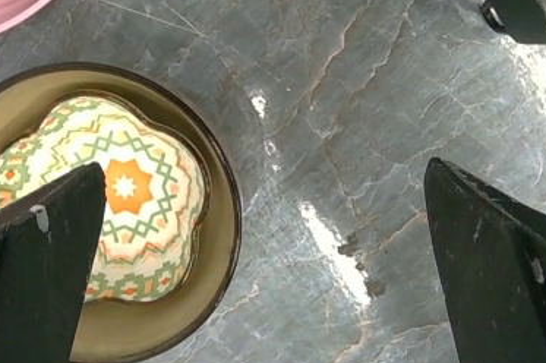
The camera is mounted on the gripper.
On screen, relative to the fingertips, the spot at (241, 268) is lower.
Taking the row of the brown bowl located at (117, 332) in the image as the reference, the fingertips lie above it.
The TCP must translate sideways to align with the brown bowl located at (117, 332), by 6.4 cm to the left.
